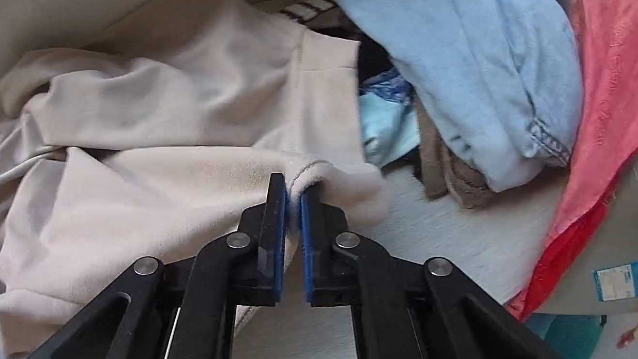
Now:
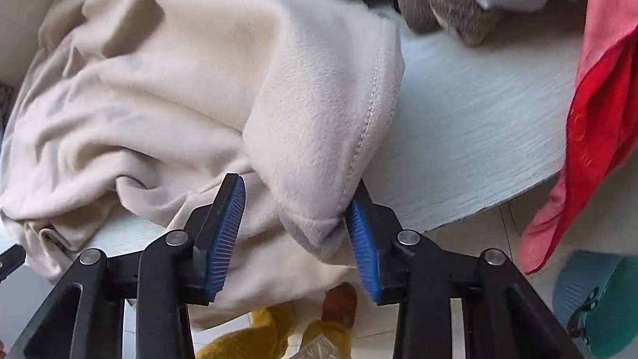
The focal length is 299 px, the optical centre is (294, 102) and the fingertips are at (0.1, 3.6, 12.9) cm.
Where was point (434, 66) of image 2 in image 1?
[439, 226]
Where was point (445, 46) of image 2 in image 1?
[450, 209]
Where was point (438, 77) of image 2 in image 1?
[442, 236]
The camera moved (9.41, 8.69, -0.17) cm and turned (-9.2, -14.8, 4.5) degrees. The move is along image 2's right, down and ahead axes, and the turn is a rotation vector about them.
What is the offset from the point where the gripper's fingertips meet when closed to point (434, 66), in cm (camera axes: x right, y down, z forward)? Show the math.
Match in image 1: (439, 226)
Lens distortion: too large to triangulate
Depth ≈ 19.8 cm
Right of the camera ≈ 10.1 cm
Down from the camera ≈ -2.7 cm
Offset = (right, down, depth) - fingertips = (10.1, -2.7, 19.8) - (0.1, 3.6, 12.9) = (10.0, -6.3, 6.9) cm
If I closed now, would that point be between the fingertips? no
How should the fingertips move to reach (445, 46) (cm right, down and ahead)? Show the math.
Match in image 1: (450, 209)
Lens distortion: too large to triangulate
Depth ≈ 20.0 cm
Right of the camera ≈ 11.3 cm
Down from the camera ≈ -4.2 cm
Offset = (right, down, depth) - fingertips = (11.3, -4.2, 20.0) - (0.1, 3.6, 12.9) = (11.2, -7.8, 7.1) cm
If I closed now, would that point be between the fingertips? no
